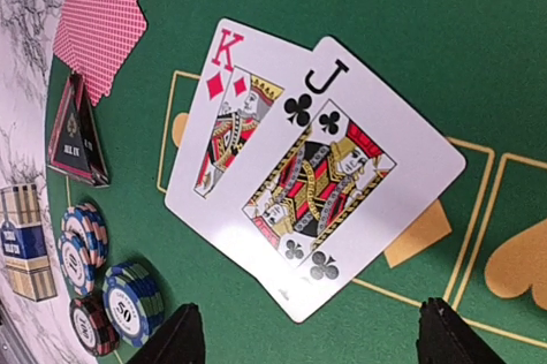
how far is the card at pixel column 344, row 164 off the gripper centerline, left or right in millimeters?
It's 11 millimeters right.

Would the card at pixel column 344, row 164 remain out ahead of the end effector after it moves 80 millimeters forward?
No

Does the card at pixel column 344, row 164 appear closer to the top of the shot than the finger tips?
Yes.

